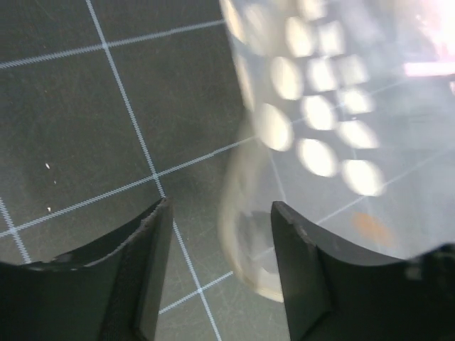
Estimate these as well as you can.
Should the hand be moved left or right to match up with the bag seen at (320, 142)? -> Right.
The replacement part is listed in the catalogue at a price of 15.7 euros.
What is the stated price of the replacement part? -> 15.7 euros
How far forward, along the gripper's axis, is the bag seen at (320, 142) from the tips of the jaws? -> Approx. 5.1 inches.
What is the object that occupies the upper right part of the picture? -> A translucent plastic item with pale oval spots
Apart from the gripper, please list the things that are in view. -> Translucent spotted plastic item, dark surface with pale grid lines
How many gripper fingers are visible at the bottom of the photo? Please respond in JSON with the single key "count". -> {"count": 2}
